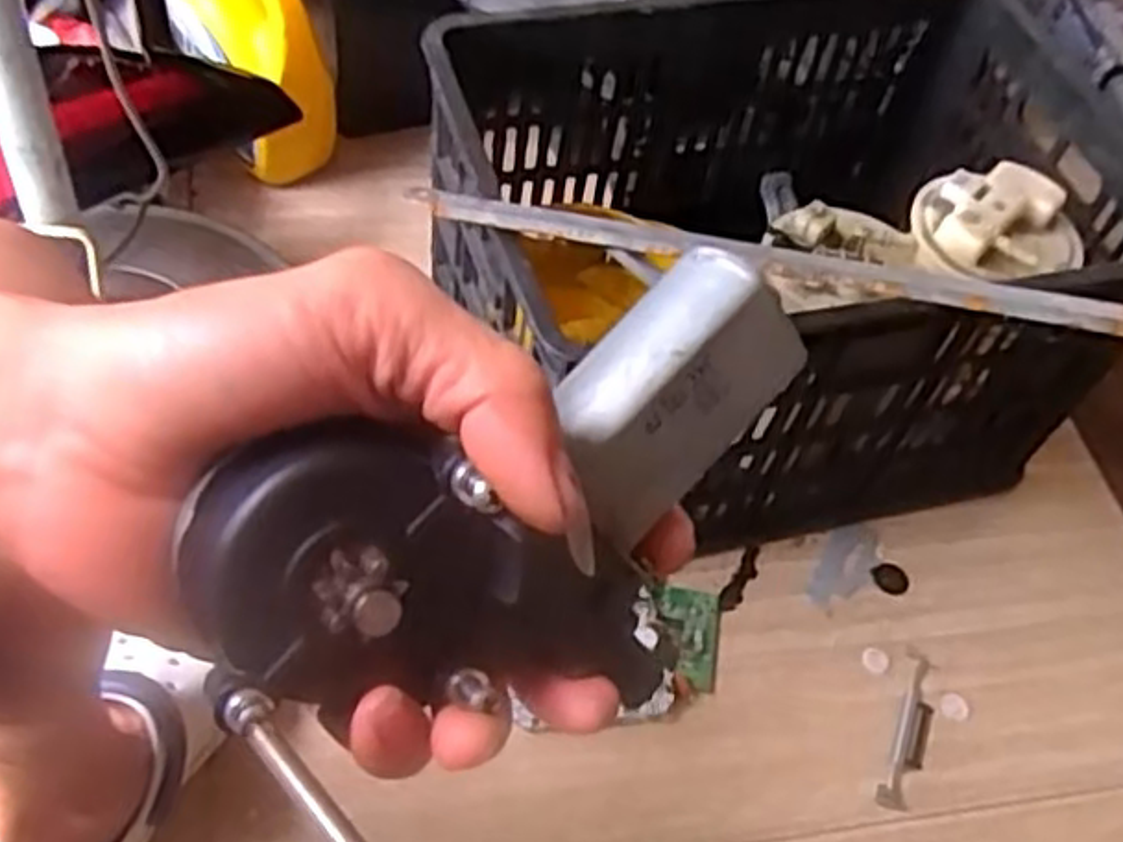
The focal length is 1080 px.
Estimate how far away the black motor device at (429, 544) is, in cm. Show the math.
Endpoints: (185, 622), (803, 352)
Actual size ≈ 15.1 cm
Size in pixels = √((803 - 185)² + (622 - 352)²) = 674 px
Depth = focal length · actual size / size in pixels = 1080 · 15.1 / 674 = 24.2 cm
